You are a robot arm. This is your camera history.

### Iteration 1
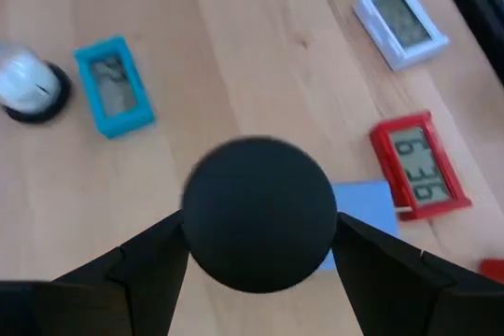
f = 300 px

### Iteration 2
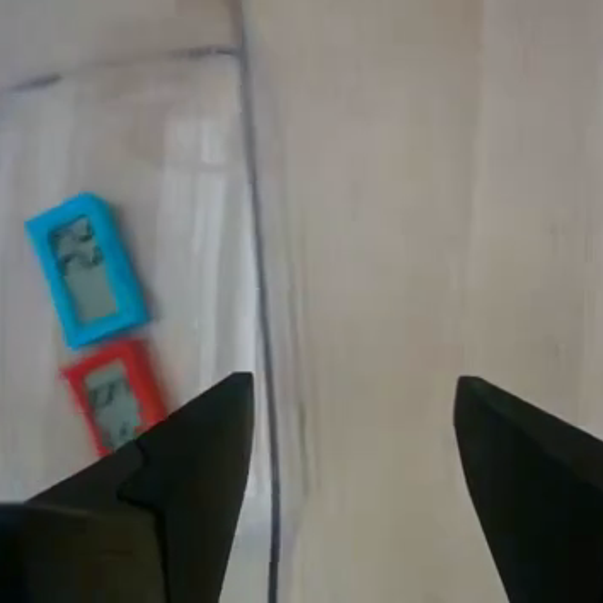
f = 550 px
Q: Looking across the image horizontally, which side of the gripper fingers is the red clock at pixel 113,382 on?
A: left
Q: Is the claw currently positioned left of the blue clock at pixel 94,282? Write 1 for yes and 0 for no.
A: 0
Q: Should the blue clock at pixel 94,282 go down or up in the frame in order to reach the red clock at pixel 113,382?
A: down
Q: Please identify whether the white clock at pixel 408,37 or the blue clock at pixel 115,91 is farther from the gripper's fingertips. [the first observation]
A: the white clock
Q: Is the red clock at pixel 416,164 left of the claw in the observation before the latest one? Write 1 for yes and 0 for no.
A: 0
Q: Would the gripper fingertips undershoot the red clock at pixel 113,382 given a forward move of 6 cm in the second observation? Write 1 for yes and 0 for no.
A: 1
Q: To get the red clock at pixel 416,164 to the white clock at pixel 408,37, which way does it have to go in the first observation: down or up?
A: up
